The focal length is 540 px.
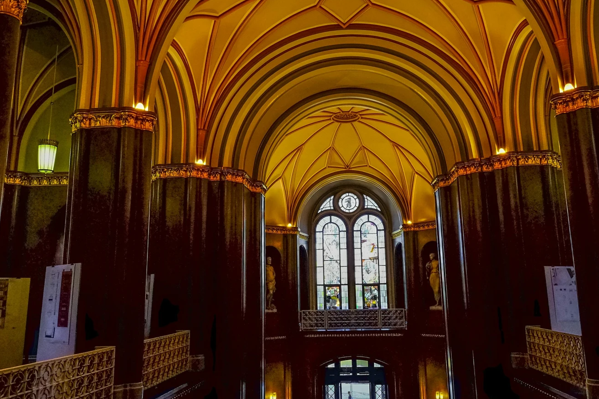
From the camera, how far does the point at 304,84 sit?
14663 mm

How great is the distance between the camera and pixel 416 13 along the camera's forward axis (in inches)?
457

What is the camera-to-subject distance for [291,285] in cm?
2101

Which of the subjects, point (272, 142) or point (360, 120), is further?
point (360, 120)

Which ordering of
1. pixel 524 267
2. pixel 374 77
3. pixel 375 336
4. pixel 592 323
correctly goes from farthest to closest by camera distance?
pixel 375 336 > pixel 374 77 > pixel 524 267 > pixel 592 323

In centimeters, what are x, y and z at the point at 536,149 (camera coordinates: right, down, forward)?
(499, -105, 1105)

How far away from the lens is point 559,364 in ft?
27.4

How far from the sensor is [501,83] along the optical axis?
11.4m

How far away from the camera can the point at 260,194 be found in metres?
14.9

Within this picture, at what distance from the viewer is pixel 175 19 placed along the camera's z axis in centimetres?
856

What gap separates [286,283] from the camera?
20959 mm

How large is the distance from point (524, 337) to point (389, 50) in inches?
285

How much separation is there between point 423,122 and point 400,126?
4.63 metres

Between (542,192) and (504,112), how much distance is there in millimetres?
1903

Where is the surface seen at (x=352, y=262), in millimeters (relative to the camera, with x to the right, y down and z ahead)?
(2366, 2741, 23314)

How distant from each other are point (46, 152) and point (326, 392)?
48.7ft

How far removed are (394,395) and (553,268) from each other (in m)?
12.0

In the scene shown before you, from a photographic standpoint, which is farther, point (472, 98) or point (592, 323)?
point (472, 98)

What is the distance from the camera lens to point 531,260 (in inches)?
409

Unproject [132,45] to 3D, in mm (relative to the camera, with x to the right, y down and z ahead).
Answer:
(-2536, -2366, 8313)

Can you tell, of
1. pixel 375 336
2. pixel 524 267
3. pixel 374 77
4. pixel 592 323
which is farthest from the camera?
pixel 375 336

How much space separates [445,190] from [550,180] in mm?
3379
